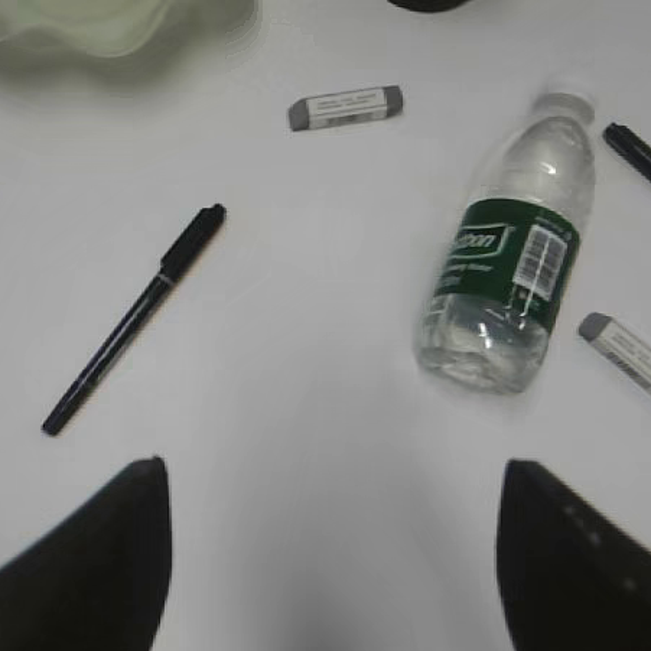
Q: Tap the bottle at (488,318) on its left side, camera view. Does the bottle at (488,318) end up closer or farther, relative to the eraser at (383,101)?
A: farther
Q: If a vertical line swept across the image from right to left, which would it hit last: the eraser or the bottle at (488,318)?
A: the eraser
